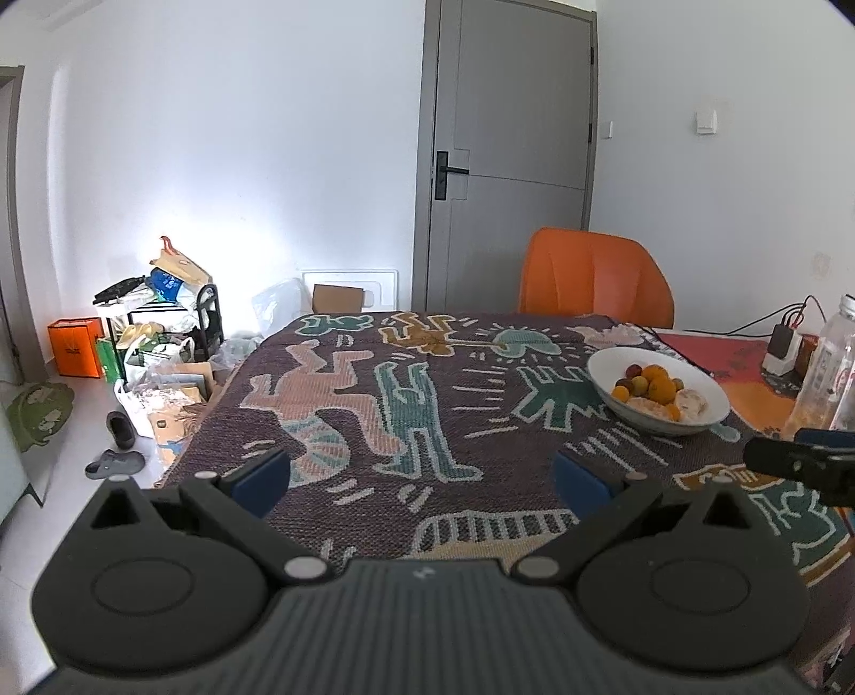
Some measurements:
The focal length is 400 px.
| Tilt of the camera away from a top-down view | 66° |
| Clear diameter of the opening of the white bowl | 18.4cm |
